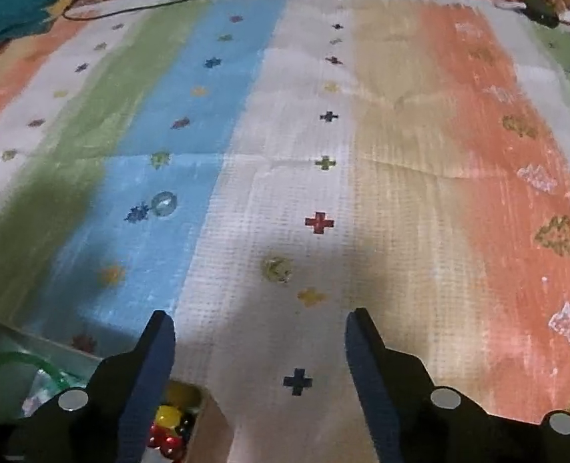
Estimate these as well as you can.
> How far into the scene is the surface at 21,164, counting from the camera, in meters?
0.355 meters, roughly.
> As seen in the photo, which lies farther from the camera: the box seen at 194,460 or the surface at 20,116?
the surface at 20,116
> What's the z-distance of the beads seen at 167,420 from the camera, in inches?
About 7.8 inches.
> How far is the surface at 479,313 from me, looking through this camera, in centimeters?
It's about 23.8 centimeters away.
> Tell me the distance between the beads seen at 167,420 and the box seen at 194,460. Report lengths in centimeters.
That's roughly 6.1 centimeters.
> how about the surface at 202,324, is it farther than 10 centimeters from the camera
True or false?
True
